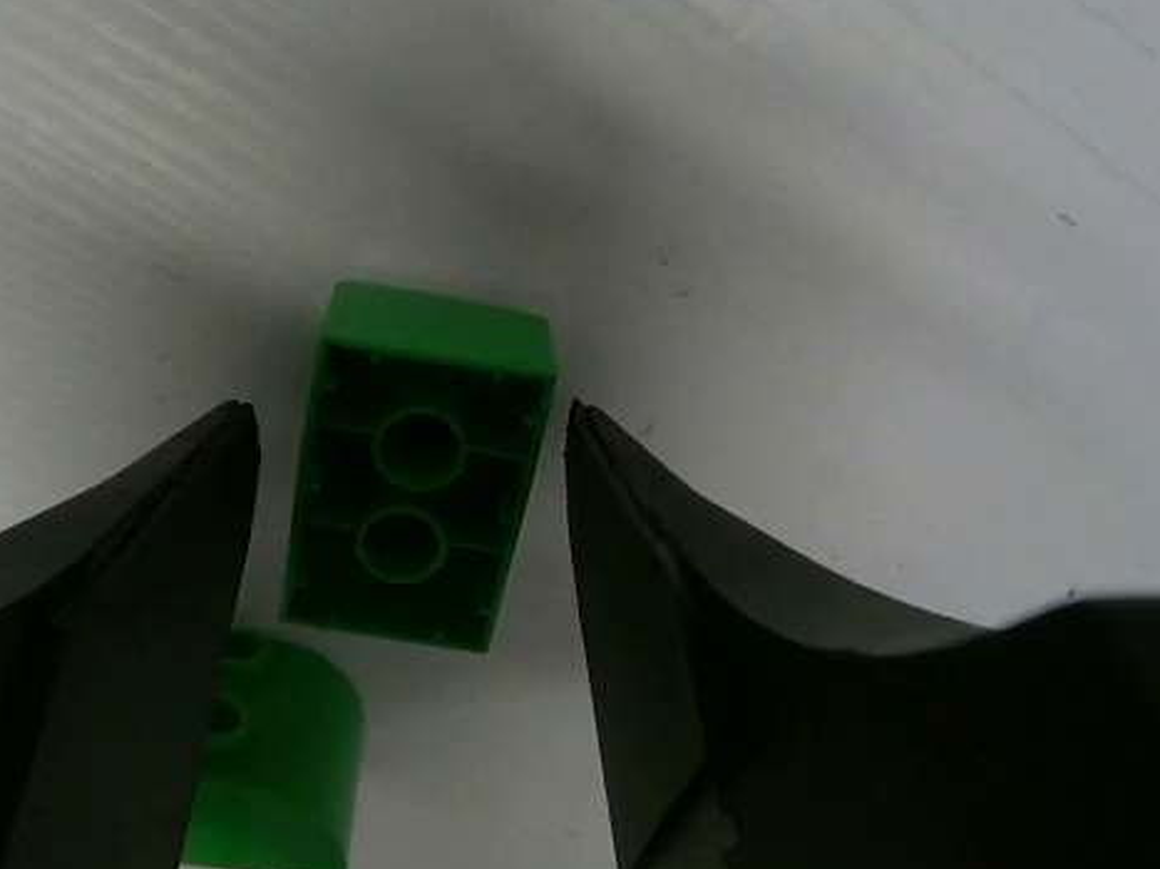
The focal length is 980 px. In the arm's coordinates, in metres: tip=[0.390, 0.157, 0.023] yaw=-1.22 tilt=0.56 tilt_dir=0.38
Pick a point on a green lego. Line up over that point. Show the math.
Green lego: pixel (430, 386)
Going straight down, the gripper lands at: (409, 428)
Gap right in the image: about 0.004 m
Gap up in the image: about 0.012 m
Image right, in the arm's axes = (cos(yaw), sin(yaw)) = (cos(-1.22), sin(-1.22)) = (0.344, -0.939)
Image up, in the arm's axes = (-sin(yaw), cos(yaw)) = (0.939, 0.344)
Move = gap right * image right + gap up * image up = 0.004 * (0.344, -0.939) + 0.012 * (0.939, 0.344) = (0.013, 0.000) m
New position = tip + move = (0.390, 0.157) + (0.013, 0.000) = (0.403, 0.157) m
Distance to move = sqrt(0.013^2 + 0.000^2) = 0.013 m
Already lined up (within 0.02 m)? 0.013 < 0.02, so yes
